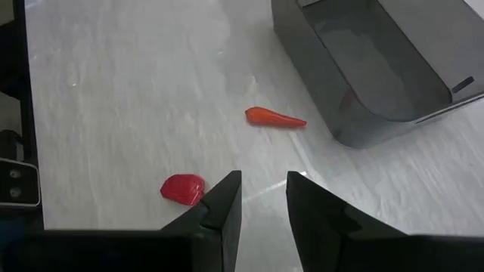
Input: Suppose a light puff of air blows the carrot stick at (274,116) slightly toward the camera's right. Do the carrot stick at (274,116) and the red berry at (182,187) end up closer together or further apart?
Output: Further apart.
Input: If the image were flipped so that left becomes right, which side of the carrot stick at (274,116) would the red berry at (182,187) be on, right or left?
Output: Right.
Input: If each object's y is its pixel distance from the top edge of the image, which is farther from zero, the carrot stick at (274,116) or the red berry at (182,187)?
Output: The red berry.
